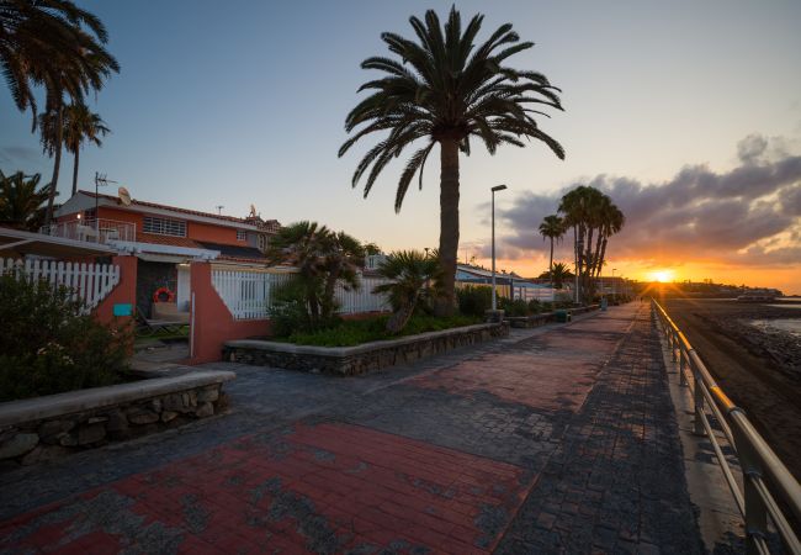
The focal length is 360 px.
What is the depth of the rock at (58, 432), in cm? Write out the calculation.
Edges: (39, 434), (74, 425)
Actual size ≈ 38.5 cm
Apparent size = √((74 − 39)² + (434 − 425)²) = 36 px
Depth = focal length × actual size / apparent size = 360 × 38.5 / 36 = 385.0 cm
